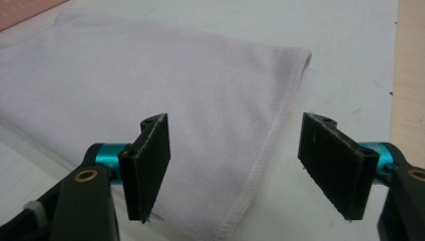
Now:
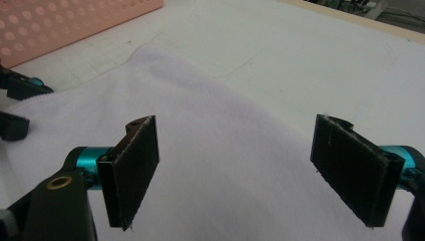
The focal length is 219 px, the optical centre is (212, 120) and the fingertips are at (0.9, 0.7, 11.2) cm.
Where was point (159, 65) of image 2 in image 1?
[80, 20]
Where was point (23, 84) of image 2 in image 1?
out of view
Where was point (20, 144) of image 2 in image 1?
out of view
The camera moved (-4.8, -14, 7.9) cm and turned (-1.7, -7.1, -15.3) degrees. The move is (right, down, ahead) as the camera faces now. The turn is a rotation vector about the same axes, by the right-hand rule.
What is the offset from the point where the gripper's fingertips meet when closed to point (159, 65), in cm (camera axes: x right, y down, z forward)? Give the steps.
Same point in image 1: (80, 20)
Lens distortion: small
Without the rotation = (80, 20) rotated by (1.7, 7.1, 15.3) degrees = (142, -9)
Parallax in y = -9 - 65 = -74 px
Pixels from centre = -9 - 120 = -129 px
Depth = (focal length · move down - pixels from centre · move ahead) / parallax = (219 · (-14) - (-129) · 7.9) / (-74) = (-3066 - (-1019.1)) / (-74) = -2046.9 / (-74) = 27.7 cm
Right of the camera = (x - centre x) · depth / focal length = (159 - 212) · 27.7 / 219 = -6.7 cm
Down from the camera = (y - centre y) · depth / focal length = (65 - 120) · 27.7 / 219 = -7.0 cm
From the fingertips = (right, down, depth) - fingertips = (-6.7, -7.0, 27.7) - (0.9, 0.7, 11.2) = (-7.6, -7.7, 16.5) cm
Would the fingertips close on that exact spot? no
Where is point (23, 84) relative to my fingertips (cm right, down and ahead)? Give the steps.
Same point in image 1: out of view, so can't triangulate
Depth by eye ≈ 22.5 cm
Right of the camera ≈ -19.6 cm
Down from the camera ≈ -3.7 cm
From the fingertips = (right, down, depth) - fingertips = (-19.6, -3.7, 22.5) - (0.9, 0.7, 11.2) = (-20.5, -4.4, 11.3) cm
Would the fingertips close on that exact spot? no
